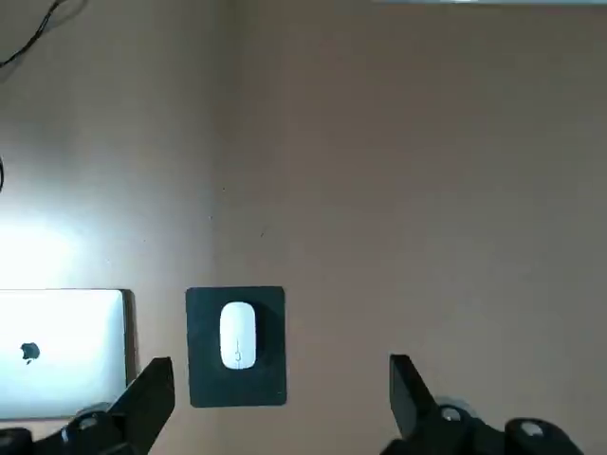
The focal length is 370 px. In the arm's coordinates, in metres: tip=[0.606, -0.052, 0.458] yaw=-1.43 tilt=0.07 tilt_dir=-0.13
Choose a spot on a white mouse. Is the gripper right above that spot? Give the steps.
White mouse: at (237, 321)
Where the gripper would land: (295, 248)
Offset right in the image ≈ -0.093 m
Offset up in the image ≈ -0.113 m
Image right, in the arm's axes = (cos(yaw), sin(yaw)) = (cos(-1.43), sin(-1.43)) = (0.140, -0.990)
Image up, in the arm's axes = (-sin(yaw), cos(yaw)) = (0.990, 0.140)
Move = offset right · image right + offset up · image up = -0.093 · (0.140, -0.990) + (-0.113) · (0.990, 0.140) = (-0.125, 0.076) m
New position = tip + move = (0.606, -0.052) + (-0.125, 0.076) = (0.481, 0.024) m
Distance to move = √((-0.125)² + 0.076²) = 0.146 m
Lined up (within 0.02 m)? 0.146 ≥ 0.02, so no
